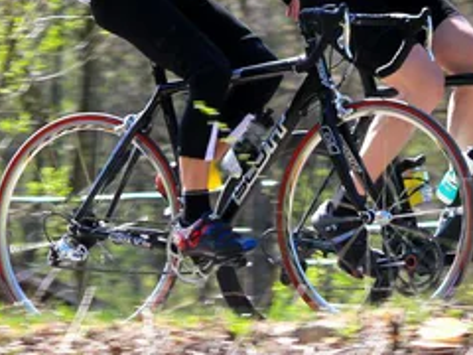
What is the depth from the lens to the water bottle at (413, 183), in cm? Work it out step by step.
Opposite edges: (410, 156), (418, 204)
Physical size across the view ≈ 17.7 cm
Size in the image = √((418 − 410)² + (204 − 156)²) = 49 px
Focal length ≈ 3280 px
Depth = focal length × physical size ÷ size in the image = 3280 × 17.7 ÷ 49 = 1184.8 cm
